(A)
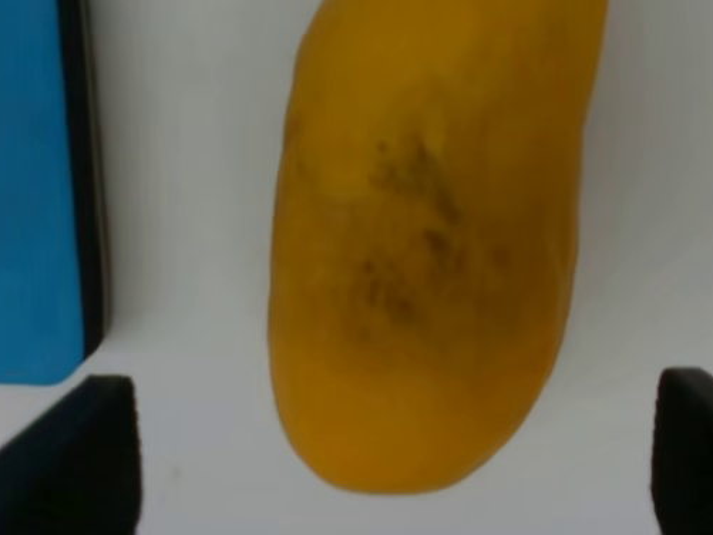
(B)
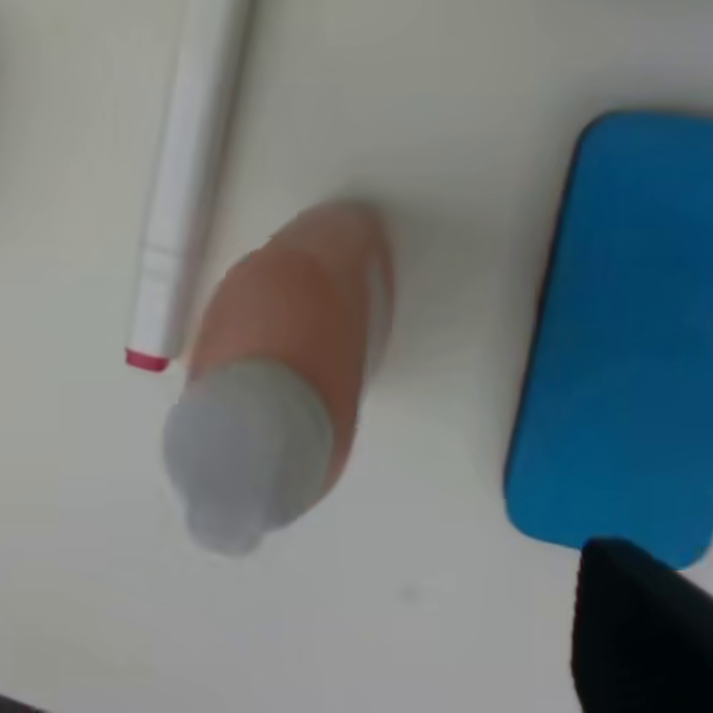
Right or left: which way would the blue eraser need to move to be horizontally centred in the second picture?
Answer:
left
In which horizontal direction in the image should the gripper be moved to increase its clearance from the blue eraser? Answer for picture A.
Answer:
right
